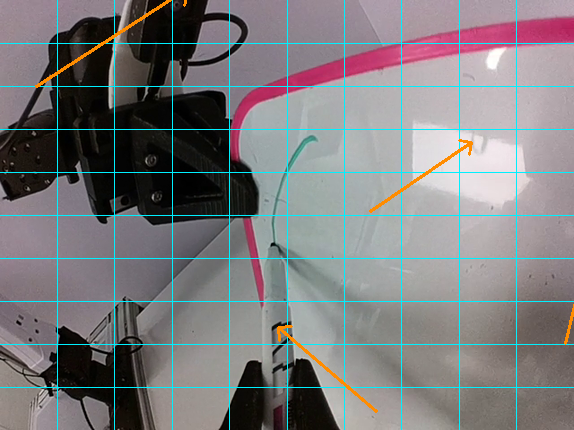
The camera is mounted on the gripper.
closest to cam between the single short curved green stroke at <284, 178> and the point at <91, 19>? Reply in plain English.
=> The single short curved green stroke at <284, 178> and the point at <91, 19> differ in depth, and the closer of them is the single short curved green stroke at <284, 178>.
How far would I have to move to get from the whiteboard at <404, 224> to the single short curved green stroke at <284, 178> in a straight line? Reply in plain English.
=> Taking depth into account, the whiteboard at <404, 224> and the single short curved green stroke at <284, 178> are 48 mm apart.
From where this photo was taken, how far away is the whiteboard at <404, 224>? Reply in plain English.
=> The whiteboard at <404, 224> sits 85 mm from the camera.
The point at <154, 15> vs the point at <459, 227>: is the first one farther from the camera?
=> Yes
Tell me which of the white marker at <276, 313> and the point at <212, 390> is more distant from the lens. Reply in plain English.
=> Of the white marker at <276, 313> and the point at <212, 390>, the one farther from the camera is the point at <212, 390>.
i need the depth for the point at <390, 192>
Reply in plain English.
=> The range from the camera to the point at <390, 192> is 85 mm.
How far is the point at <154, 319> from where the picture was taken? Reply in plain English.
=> From the lens, the point at <154, 319> is about 514 mm away.
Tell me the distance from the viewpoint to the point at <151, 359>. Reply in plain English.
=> The point at <151, 359> is at a depth of 447 mm.
